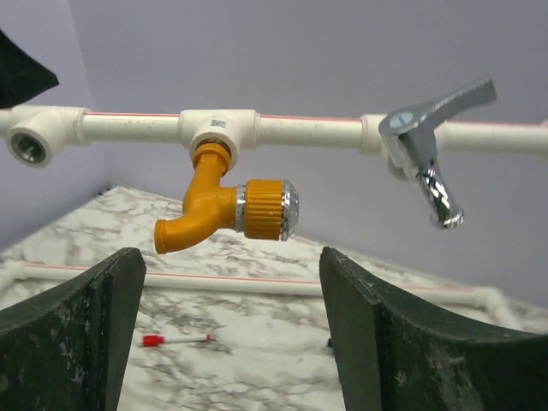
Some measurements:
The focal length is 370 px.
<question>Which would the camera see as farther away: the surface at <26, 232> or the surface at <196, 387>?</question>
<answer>The surface at <26, 232>.</answer>
